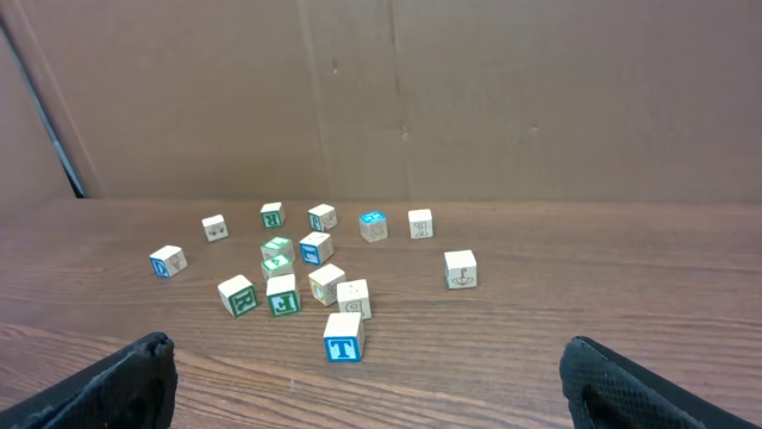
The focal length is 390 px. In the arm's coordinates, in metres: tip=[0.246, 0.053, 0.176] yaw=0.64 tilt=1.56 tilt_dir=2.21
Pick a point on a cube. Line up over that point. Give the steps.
Cube: at (342, 335)
Where the gripper would land: below the image
Gap right in the image ≈ -0.050 m
Gap up in the image ≈ 0.183 m
Image right, in the arm's axes = (cos(yaw), sin(yaw)) = (cos(0.64), sin(0.64)) = (0.802, 0.597)
Image up, in the arm's axes = (-sin(yaw), cos(yaw)) = (-0.597, 0.802)
Move = gap right × image right + gap up × image up = -0.050 × (0.802, 0.597) + 0.183 × (-0.597, 0.802) = (-0.149, 0.117) m
Target = tip + move = (0.246, 0.053) + (-0.149, 0.117) = (0.097, 0.170) m
Distance to move = √((-0.149)² + 0.117²) = 0.189 m
Already lined up (within 0.02 m)? 0.189 ≥ 0.02, so no
